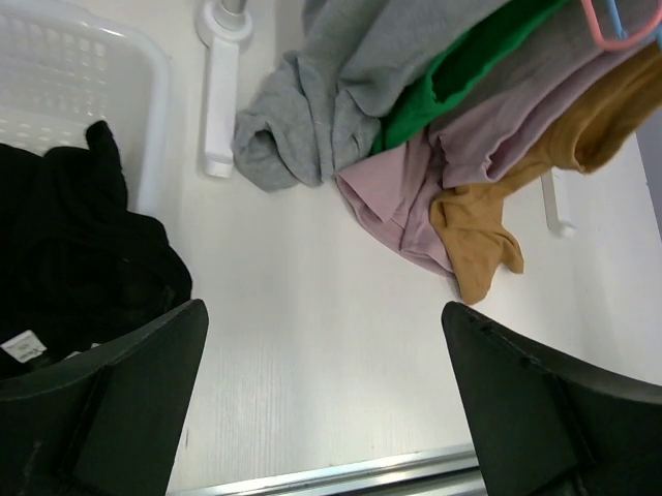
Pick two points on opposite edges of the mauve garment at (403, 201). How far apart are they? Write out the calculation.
Actual size ≈ 16.8 cm
Edges: (380, 153), (439, 273)
Apparent size = √((439 − 380)² + (273 − 153)²) = 134 px
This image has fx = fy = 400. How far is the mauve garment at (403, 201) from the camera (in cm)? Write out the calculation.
Distance from the camera = focal length × actual size ÷ apparent size = 400 × 16.8 ÷ 134 = 50.1 cm
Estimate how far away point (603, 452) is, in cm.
6.3
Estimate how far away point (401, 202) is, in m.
0.483
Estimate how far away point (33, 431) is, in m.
0.061
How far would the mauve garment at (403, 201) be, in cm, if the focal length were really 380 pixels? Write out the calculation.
Distance from the camera = focal length × actual size ÷ apparent size = 380 × 16.8 ÷ 134 = 47.6 cm
